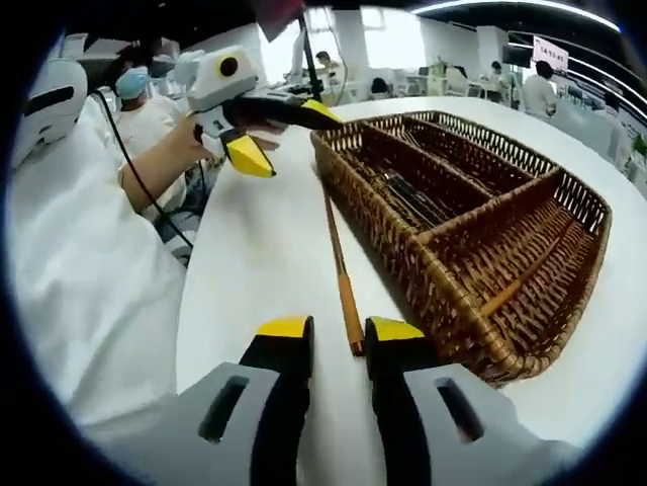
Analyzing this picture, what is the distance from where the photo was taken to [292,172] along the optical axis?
315 millimetres

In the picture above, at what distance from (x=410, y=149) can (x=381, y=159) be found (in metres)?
0.070

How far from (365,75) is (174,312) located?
388.0 centimetres

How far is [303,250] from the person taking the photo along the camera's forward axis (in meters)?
0.187

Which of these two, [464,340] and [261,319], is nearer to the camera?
[464,340]

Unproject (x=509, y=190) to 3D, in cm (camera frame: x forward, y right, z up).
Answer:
(17.4, 18.8, 4.0)

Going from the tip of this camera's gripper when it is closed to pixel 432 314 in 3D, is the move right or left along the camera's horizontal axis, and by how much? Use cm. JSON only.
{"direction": "right", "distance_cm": 4.0}

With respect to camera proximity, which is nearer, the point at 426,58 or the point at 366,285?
the point at 366,285

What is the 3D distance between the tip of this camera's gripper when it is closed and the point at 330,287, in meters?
0.033

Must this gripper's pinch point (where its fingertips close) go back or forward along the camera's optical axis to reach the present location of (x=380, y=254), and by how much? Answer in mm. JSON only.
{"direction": "forward", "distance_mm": 29}

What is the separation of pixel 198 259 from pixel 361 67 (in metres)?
3.830

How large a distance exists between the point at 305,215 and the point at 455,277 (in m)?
0.158

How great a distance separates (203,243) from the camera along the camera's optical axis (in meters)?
0.215

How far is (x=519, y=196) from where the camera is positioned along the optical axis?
128 mm

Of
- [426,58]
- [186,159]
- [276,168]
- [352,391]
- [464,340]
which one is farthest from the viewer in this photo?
[426,58]

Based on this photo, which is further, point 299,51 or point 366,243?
point 299,51

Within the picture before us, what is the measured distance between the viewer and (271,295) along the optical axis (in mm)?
154

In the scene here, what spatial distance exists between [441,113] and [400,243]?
33.7 cm

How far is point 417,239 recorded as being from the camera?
0.106 m

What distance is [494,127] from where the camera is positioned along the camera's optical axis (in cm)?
40.5

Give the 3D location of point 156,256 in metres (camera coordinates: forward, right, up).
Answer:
(0.175, -0.199, -0.032)

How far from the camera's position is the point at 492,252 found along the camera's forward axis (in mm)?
140

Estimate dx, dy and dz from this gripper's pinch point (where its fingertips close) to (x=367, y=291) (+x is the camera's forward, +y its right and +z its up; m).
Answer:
(0.020, 0.012, 0.010)

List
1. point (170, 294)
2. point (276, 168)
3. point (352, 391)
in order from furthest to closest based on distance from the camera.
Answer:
point (276, 168) → point (170, 294) → point (352, 391)

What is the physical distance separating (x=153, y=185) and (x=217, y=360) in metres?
0.296

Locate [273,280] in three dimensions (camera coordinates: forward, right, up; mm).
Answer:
(165, -50, -43)

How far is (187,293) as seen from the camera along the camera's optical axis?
0.528 feet
